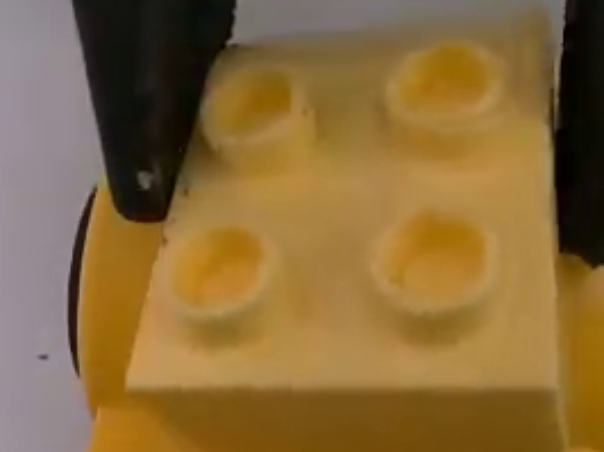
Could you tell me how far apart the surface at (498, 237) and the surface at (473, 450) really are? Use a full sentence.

The surface at (473, 450) lies at a distance from the surface at (498, 237) of about 19 mm.

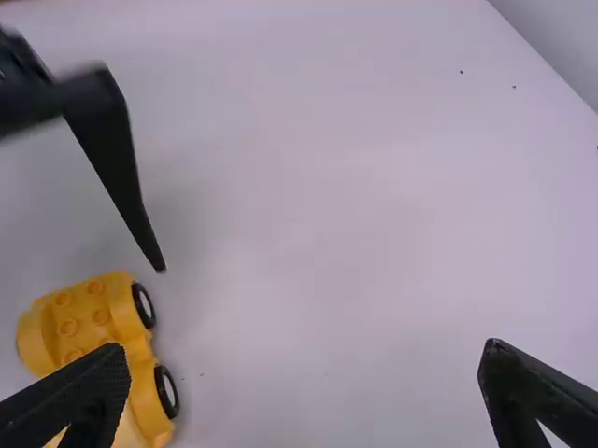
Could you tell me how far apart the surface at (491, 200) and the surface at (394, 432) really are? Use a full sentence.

The surface at (394, 432) lies at a distance from the surface at (491, 200) of about 174 mm.

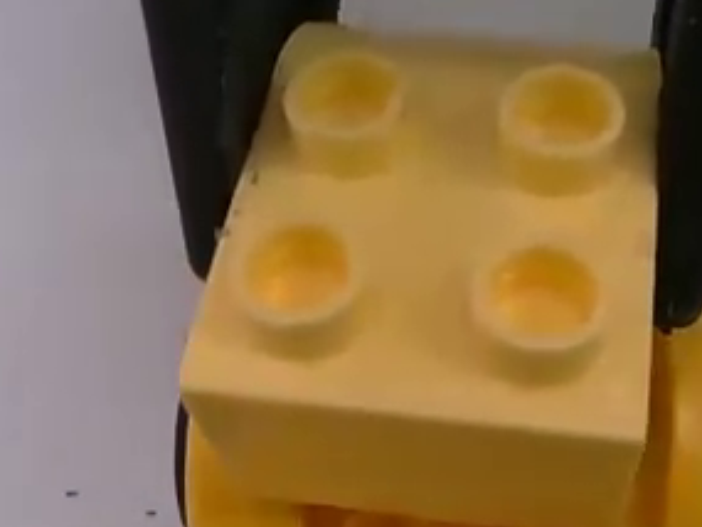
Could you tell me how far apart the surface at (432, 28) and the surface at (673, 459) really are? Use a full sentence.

The surface at (673, 459) lies at a distance from the surface at (432, 28) of about 104 mm.

